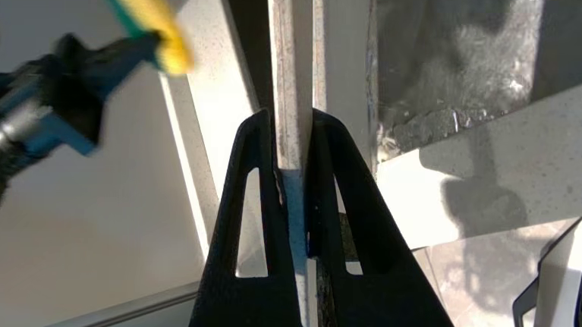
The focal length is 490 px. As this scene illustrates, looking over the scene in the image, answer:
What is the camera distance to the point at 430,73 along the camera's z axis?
743mm

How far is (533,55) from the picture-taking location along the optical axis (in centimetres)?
62.4

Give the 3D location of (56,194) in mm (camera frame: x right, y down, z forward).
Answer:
(-360, 48, 717)

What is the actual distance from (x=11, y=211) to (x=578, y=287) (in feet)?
3.620

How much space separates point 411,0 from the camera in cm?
75.5

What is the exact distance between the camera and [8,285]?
645 millimetres

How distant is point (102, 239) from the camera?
739 millimetres

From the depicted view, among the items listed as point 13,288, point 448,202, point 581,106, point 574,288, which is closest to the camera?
point 581,106

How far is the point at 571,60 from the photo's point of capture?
591mm

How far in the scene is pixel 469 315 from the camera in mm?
1407

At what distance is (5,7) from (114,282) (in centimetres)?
47.3

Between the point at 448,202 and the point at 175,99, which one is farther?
the point at 175,99

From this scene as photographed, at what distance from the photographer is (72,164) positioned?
746 mm

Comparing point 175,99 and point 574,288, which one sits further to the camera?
point 574,288

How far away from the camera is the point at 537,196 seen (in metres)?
0.438

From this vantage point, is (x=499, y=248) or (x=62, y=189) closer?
(x=62, y=189)

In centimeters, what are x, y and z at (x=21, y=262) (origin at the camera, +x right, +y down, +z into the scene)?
(-38.3, 14.1, 66.2)

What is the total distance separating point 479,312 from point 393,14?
3.095ft

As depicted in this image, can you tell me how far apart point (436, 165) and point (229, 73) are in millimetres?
392

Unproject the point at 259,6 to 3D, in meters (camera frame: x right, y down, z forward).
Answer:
(-0.055, -0.269, 0.821)

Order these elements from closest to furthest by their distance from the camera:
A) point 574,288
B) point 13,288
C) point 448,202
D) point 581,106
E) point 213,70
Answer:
point 581,106 < point 448,202 < point 13,288 < point 213,70 < point 574,288

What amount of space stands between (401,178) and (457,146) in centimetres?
7.7

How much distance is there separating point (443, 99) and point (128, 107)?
51.4 cm
